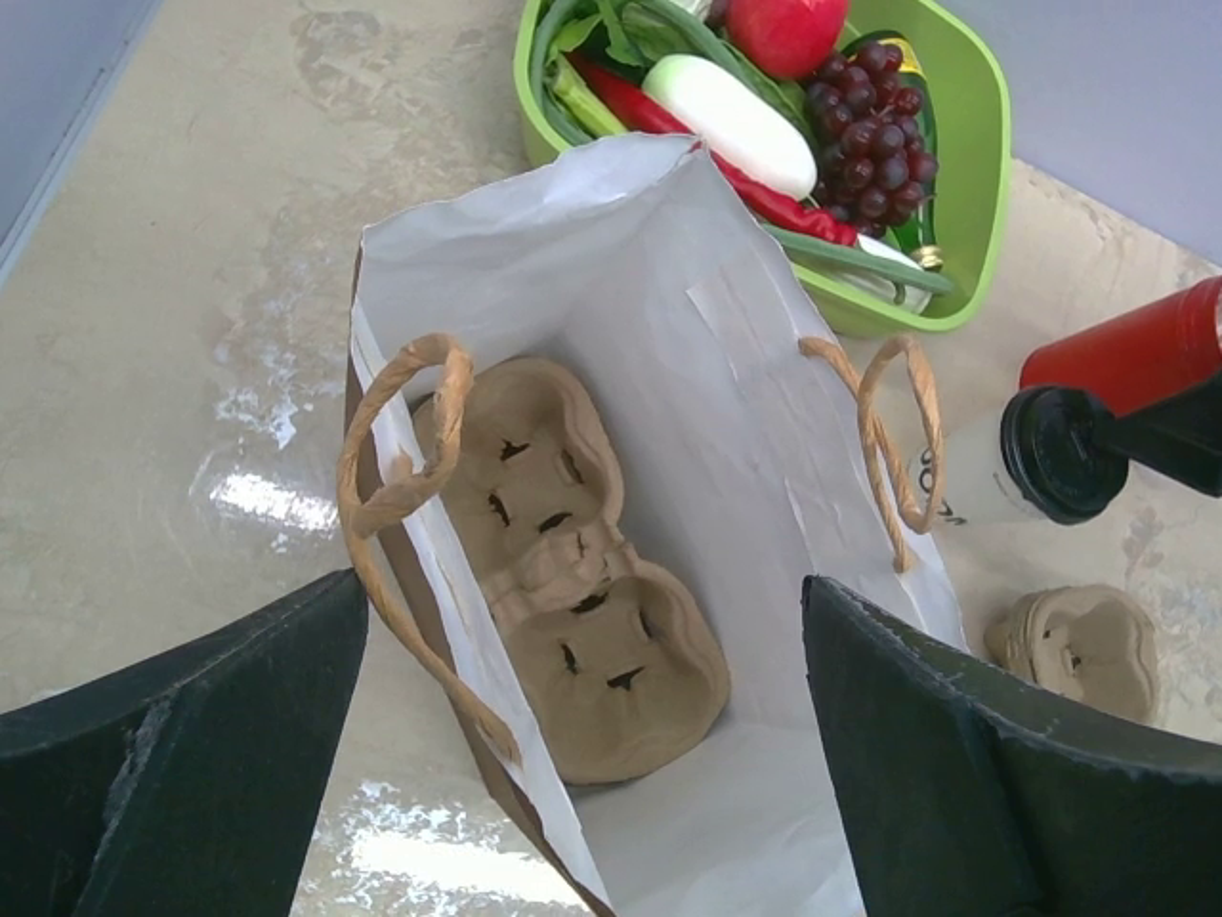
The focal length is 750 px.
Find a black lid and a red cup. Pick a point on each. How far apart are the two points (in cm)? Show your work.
Black lid: at (1066, 476), depth ≈ 43.8 cm
Red cup: at (1159, 348), depth ≈ 50.5 cm
Gap across the image ≈ 13.6 cm
Depth gap = 50.5 - 43.8 = 6.7 cm
Total distance = sqrt(gap across the image^2 + depth gap^2) = sqrt(13.6^2 + 6.7^2) = 15.2 cm
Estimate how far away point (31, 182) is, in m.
0.40
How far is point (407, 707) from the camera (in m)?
0.41
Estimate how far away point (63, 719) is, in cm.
7.6
